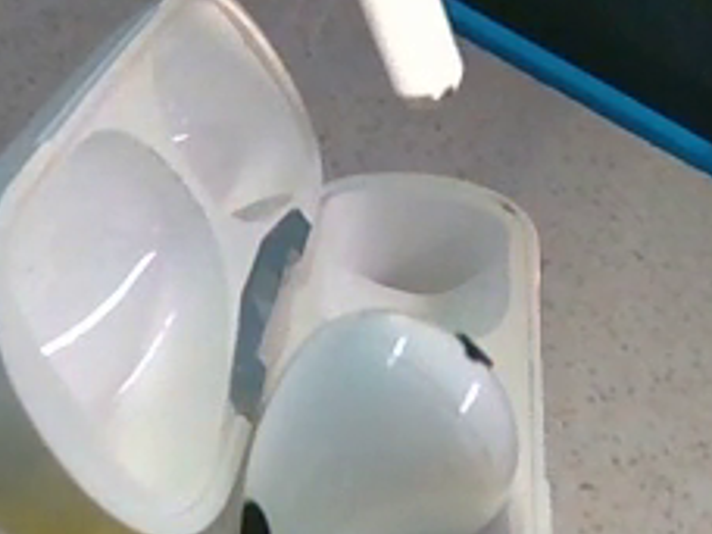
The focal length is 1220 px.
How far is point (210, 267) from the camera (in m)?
0.081
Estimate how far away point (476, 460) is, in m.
0.065
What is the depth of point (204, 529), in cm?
6.6
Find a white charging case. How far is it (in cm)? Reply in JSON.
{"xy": [79, 391], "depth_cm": 6.2}
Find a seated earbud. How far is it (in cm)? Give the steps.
Position in the image: (385, 448)
Opposite edges: (256, 432), (499, 513)
Span in pixels = sqrt((499 - 256)^2 + (513 - 432)^2) = 256 px
Actual span: about 1.4 cm
Depth = focal length * actual span / span in pixels = 1220 * 1.4 / 256 = 6.7 cm
